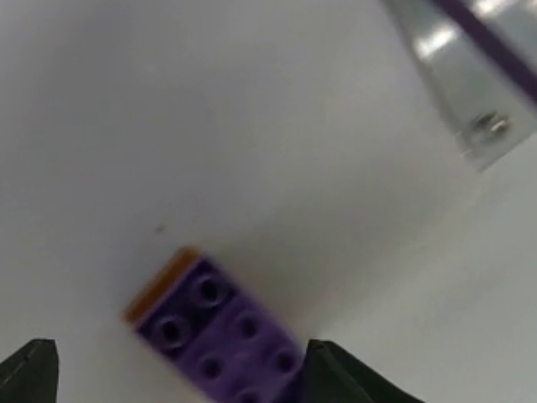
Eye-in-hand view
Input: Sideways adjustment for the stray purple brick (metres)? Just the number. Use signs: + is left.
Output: -0.015
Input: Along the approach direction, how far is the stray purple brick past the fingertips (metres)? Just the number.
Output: 0.030
